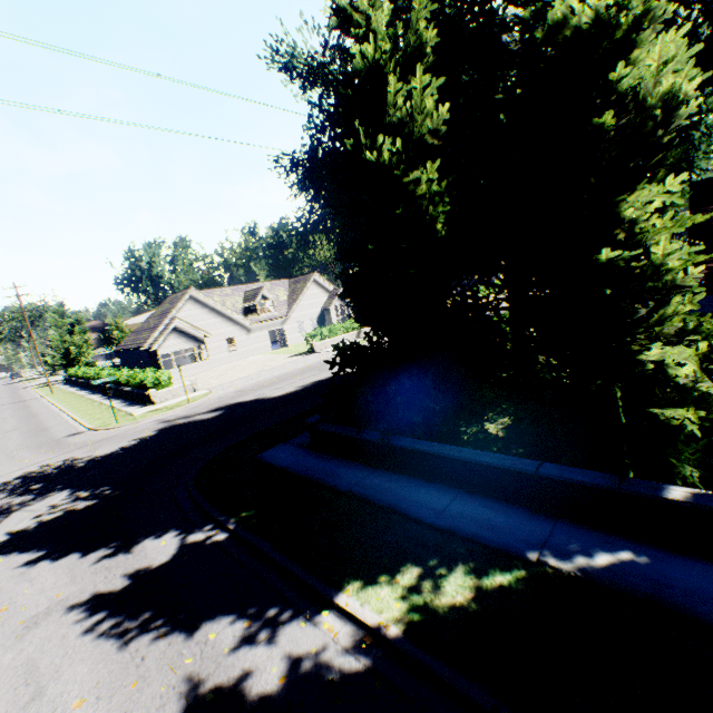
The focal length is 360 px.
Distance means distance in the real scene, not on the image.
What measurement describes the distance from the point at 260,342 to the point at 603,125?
36264mm

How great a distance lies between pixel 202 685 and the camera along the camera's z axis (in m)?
4.45

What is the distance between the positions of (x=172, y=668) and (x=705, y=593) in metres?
6.77

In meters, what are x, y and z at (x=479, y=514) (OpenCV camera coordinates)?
(2.22, 2.84, 6.42)

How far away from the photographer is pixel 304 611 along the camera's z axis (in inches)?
207

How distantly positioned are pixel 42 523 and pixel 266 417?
24.6 ft

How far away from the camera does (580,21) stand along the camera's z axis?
192 inches

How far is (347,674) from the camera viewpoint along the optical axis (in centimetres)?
425

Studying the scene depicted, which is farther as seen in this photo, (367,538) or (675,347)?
(367,538)

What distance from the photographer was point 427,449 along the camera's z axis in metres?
7.78

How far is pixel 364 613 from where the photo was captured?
4887 mm

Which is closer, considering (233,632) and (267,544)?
(233,632)

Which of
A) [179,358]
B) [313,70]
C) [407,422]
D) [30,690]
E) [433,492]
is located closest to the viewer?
[30,690]

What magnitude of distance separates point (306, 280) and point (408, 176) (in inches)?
1447

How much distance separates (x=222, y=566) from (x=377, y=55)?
1051cm

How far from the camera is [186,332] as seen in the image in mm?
31906

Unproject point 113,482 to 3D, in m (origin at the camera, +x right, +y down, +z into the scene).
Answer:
(-7.73, 4.02, 11.32)

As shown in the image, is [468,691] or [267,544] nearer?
[468,691]

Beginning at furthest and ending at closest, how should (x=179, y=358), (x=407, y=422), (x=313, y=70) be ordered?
(x=179, y=358) → (x=313, y=70) → (x=407, y=422)

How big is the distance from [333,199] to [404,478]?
696 cm

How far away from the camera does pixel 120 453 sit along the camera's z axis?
14047 mm

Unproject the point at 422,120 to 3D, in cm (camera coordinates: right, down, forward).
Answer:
(137, -489, 739)

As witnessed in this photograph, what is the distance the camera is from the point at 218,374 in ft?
97.1
